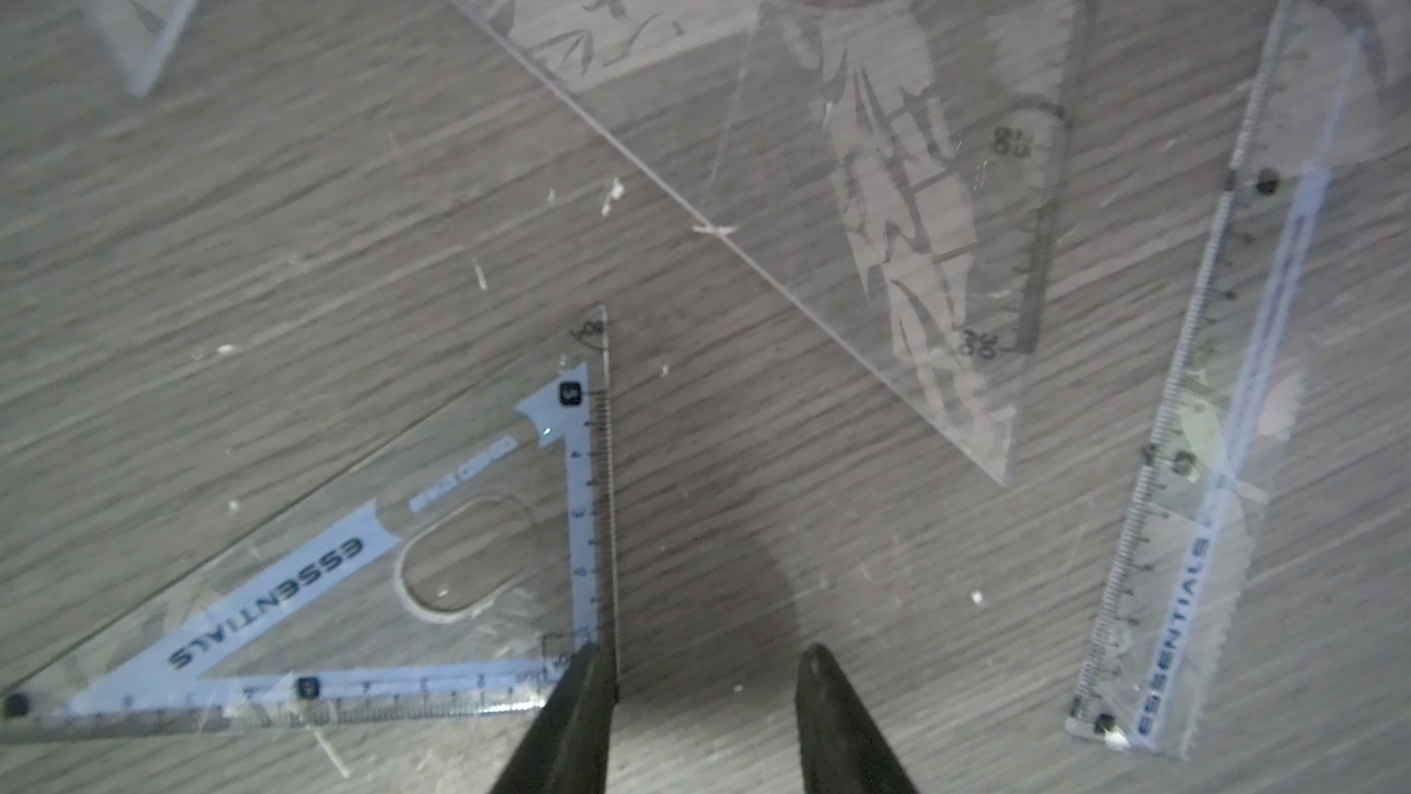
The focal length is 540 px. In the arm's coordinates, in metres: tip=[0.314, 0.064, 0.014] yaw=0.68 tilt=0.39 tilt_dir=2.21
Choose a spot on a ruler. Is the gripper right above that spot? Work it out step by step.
Ruler: at (1340, 31)
Spot straight below the gripper: (722, 653)
Offset right in the image ≈ 0.106 m
Offset up in the image ≈ 0.104 m
Image right, in the arm's axes = (cos(yaw), sin(yaw)) = (cos(0.68), sin(0.68)) = (0.778, 0.629)
Image up, in the arm's axes = (-sin(yaw), cos(yaw)) = (-0.629, 0.778)
Move = offset right × image right + offset up × image up = 0.106 × (0.778, 0.629) + 0.104 × (-0.629, 0.778) = (0.017, 0.148) m
New position = tip + move = (0.314, 0.064) + (0.017, 0.148) = (0.331, 0.212) m
Length of the move = √(0.017² + 0.148²) = 0.149 m
Lined up (within 0.02 m)? 0.149 ≥ 0.02, so no
